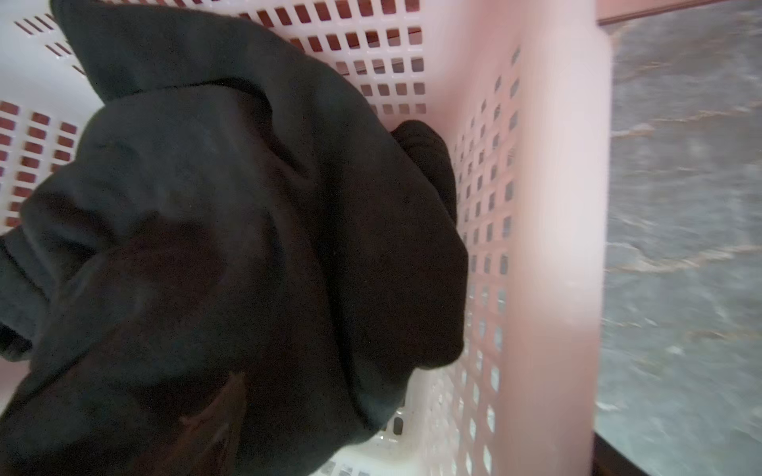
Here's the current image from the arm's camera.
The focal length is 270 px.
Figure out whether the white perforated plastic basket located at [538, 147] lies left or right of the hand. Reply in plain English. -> I'm going with right.
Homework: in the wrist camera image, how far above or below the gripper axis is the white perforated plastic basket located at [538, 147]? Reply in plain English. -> Approximately 7.8 cm up.
